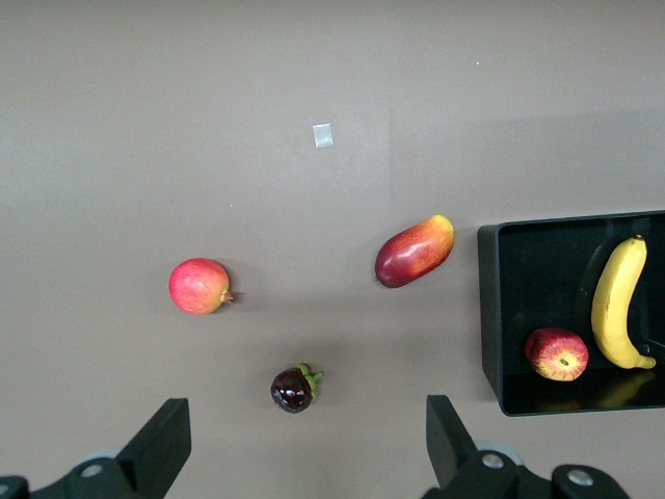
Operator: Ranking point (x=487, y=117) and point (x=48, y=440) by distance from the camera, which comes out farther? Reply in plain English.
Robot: Of the pair point (x=487, y=117) and point (x=48, y=440), the one farther out is point (x=48, y=440).
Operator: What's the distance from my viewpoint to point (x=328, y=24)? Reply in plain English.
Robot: The camera is separated from point (x=328, y=24) by 53.6 centimeters.
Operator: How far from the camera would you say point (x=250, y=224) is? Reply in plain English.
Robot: Judging by eye, point (x=250, y=224) is 57.5 centimeters from the camera.
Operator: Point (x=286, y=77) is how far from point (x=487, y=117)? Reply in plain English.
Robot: The vector from point (x=487, y=117) to point (x=286, y=77) has a length of 28.0 centimeters.
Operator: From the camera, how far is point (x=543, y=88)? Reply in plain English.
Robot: The z-distance from the camera to point (x=543, y=88) is 53.6 centimeters.
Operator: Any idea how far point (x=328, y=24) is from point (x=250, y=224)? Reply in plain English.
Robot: The estimated distance from point (x=250, y=224) to point (x=328, y=24) is 29.0 centimeters.
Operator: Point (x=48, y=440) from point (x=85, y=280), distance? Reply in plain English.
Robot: Going straight from point (x=48, y=440) to point (x=85, y=280) covers 27.3 centimeters.
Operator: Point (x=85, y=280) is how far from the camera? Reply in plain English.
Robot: Point (x=85, y=280) lies at roughly 59.7 centimeters from the camera.
